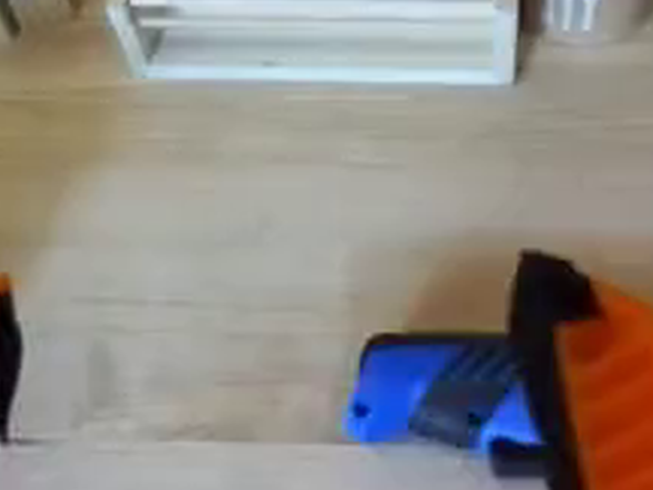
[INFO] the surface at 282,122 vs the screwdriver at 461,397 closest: screwdriver at 461,397
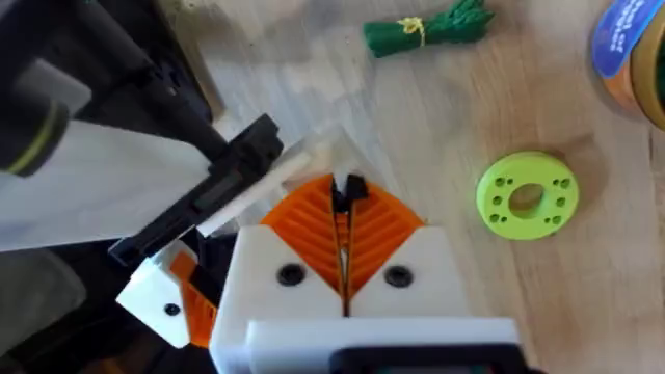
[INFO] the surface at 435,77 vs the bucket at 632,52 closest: bucket at 632,52
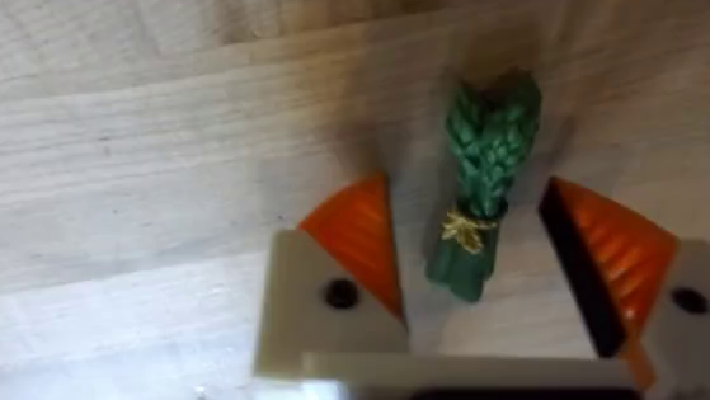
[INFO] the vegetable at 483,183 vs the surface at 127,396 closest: vegetable at 483,183
